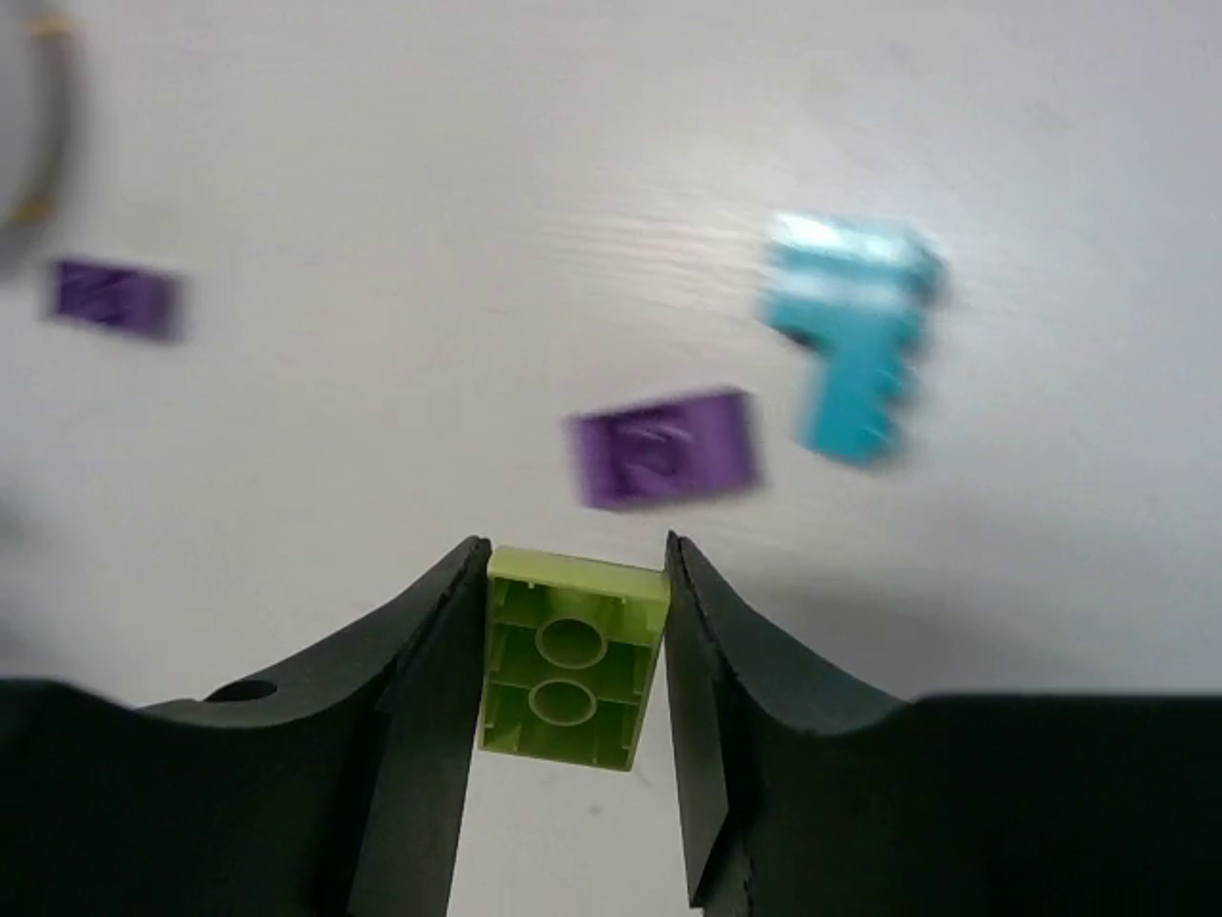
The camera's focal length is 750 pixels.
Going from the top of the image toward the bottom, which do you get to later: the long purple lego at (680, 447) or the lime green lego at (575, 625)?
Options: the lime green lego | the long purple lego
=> the lime green lego
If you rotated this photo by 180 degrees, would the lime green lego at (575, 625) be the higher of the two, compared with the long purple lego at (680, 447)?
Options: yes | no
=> yes
